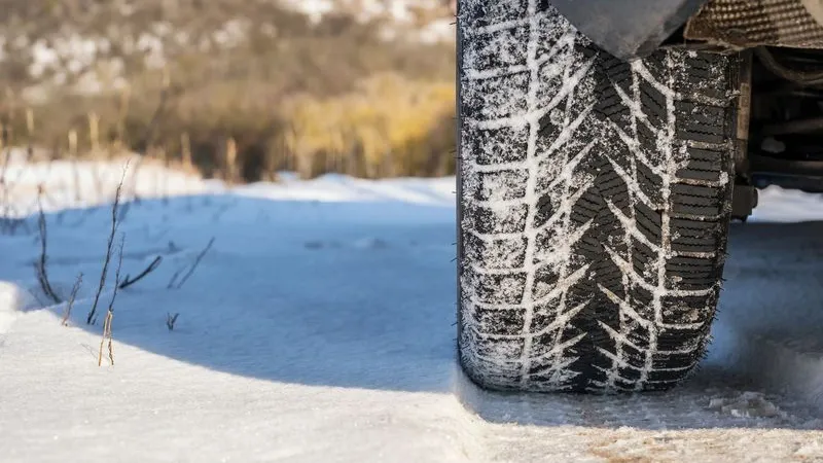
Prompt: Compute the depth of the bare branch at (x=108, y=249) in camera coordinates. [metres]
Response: 1.304

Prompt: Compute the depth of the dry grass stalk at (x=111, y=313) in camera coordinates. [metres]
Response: 1.168

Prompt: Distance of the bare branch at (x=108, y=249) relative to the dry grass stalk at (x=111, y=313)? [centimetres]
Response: 15.2

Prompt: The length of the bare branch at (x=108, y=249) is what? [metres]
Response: 0.170

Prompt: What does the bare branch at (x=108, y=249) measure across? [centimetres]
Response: 0.4

